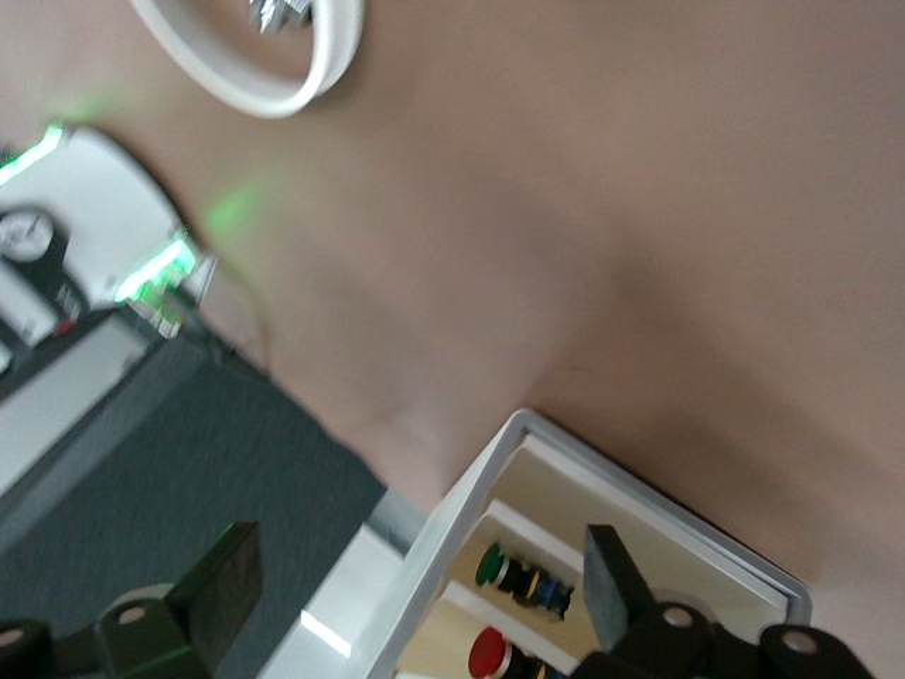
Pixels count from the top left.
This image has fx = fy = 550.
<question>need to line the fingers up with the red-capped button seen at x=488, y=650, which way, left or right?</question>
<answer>For the red-capped button seen at x=488, y=650, it's right.</answer>
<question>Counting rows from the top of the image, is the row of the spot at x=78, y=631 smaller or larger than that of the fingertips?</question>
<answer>The row number is larger for the spot at x=78, y=631.</answer>
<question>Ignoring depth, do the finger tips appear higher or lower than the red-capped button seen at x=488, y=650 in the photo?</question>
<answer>The finger tips are higher in the photo.</answer>
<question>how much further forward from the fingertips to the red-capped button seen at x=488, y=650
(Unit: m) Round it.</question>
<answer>I'd say 0.22 metres.</answer>
